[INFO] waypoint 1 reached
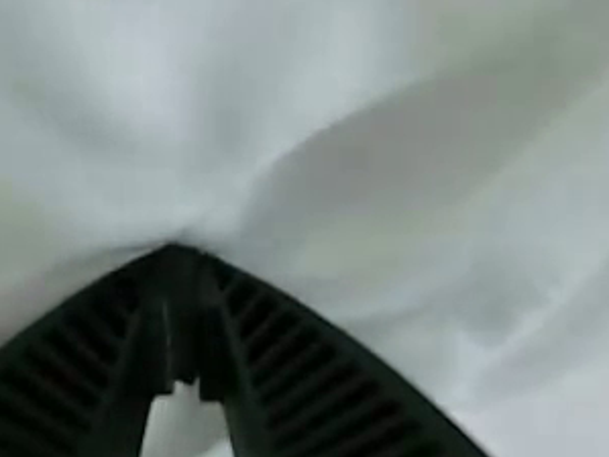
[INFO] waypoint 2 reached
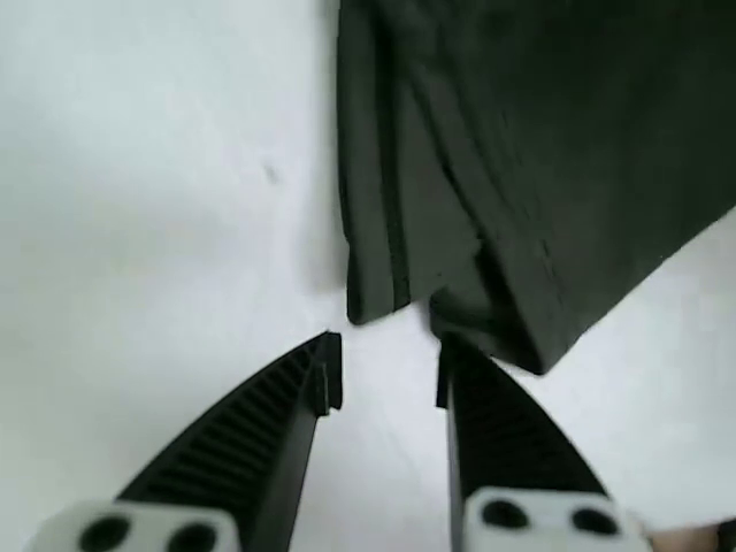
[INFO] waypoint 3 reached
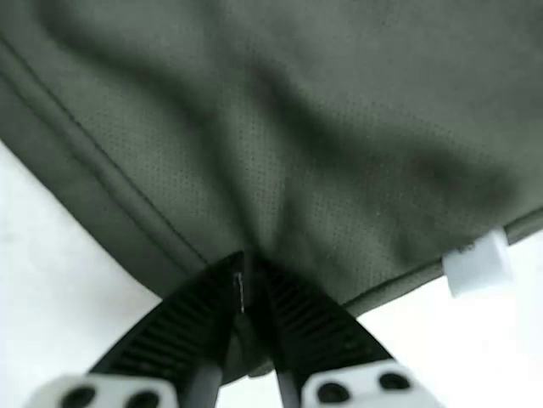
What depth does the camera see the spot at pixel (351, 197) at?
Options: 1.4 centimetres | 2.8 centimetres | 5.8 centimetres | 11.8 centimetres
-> 11.8 centimetres
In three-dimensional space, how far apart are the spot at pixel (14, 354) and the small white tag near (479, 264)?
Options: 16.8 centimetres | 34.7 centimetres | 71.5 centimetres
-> 16.8 centimetres
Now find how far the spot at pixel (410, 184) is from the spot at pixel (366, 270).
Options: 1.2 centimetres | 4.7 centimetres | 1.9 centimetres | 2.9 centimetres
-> 2.9 centimetres
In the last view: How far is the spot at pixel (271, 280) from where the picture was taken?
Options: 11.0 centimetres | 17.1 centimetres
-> 11.0 centimetres
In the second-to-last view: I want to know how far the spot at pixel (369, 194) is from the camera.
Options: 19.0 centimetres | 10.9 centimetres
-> 19.0 centimetres
